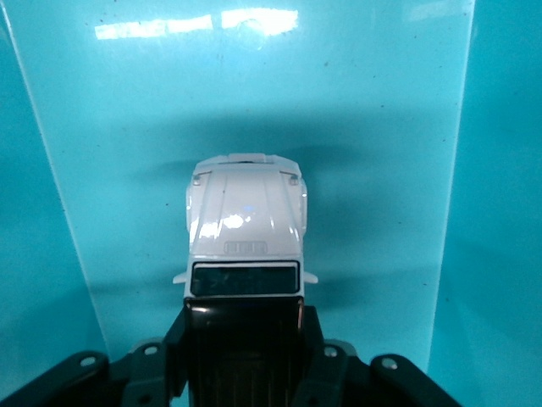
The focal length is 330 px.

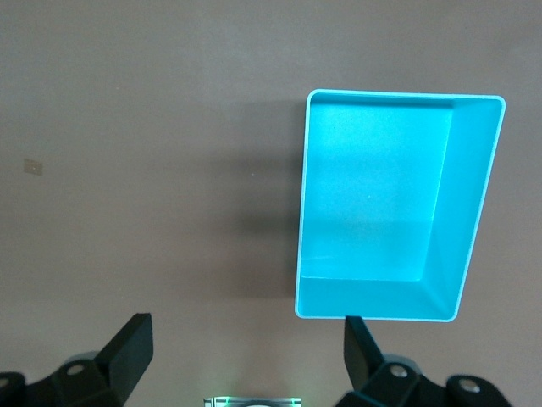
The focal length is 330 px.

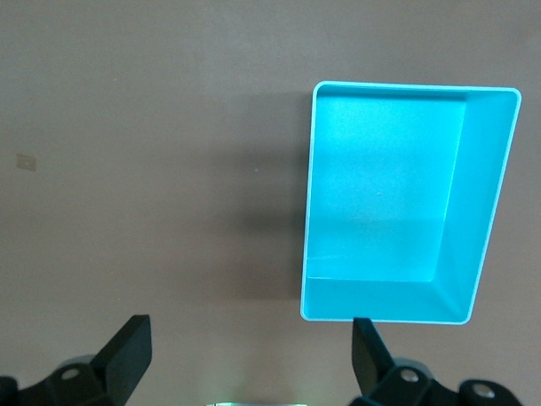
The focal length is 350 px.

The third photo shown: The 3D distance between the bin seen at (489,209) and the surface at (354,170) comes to 18.4 cm.
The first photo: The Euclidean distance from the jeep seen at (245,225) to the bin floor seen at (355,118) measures 8.6 cm.
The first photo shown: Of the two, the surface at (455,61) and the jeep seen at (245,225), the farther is the surface at (455,61).
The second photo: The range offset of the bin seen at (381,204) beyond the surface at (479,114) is 10.3 cm.
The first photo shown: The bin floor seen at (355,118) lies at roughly 17.0 cm from the camera.
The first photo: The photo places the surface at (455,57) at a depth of 16.3 cm.
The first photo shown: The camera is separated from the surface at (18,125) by 15.0 cm.
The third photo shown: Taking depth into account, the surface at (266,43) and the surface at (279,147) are 14.4 cm apart.
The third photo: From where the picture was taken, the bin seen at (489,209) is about 43.3 cm away.
